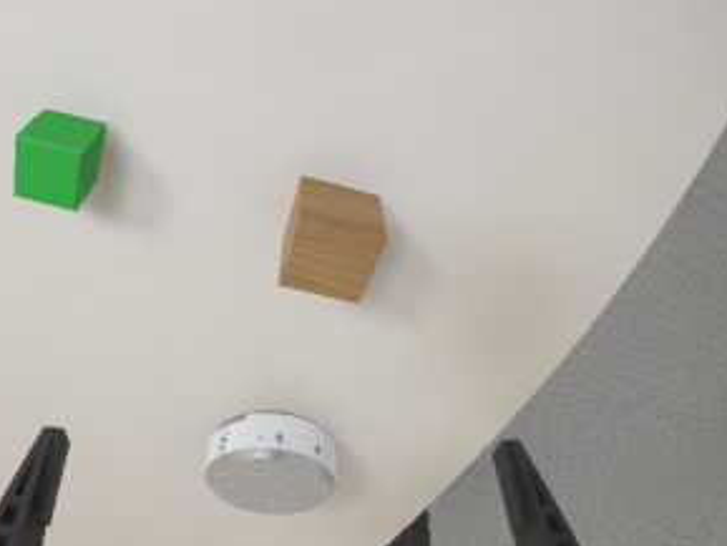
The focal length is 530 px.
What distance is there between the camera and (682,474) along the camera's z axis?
200.1cm

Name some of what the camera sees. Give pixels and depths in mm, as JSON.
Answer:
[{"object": "cube", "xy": [333, 240], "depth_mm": 199}, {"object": "can", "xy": [270, 464], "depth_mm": 293}, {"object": "block", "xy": [59, 159], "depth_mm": 172}]

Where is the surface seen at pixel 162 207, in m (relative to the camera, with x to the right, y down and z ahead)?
(-0.088, -0.031, 0.222)

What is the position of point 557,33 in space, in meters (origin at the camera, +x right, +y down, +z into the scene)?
(0.077, -0.092, 0.184)

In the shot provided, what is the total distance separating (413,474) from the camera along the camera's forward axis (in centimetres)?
37.1

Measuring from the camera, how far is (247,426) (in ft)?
0.993

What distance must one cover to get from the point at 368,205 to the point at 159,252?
0.101 metres

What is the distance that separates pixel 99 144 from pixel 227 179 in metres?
0.056

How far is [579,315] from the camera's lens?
0.276m

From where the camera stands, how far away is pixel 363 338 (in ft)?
0.918

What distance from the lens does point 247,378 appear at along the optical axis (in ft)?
0.972

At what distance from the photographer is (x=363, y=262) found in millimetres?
206

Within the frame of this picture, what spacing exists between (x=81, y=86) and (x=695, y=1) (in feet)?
0.818

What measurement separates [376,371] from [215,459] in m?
0.111

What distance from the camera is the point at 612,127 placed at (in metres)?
0.209
